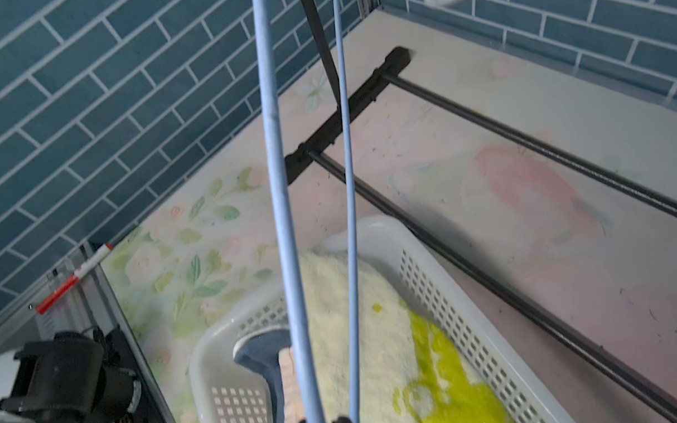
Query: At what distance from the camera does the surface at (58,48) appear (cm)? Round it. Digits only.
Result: 51
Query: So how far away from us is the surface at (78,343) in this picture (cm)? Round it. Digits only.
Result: 39
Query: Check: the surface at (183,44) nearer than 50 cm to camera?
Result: No
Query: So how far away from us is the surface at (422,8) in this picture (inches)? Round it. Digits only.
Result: 30
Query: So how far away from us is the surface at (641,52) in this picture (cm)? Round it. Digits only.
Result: 53
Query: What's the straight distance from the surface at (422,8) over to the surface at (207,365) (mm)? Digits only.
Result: 707
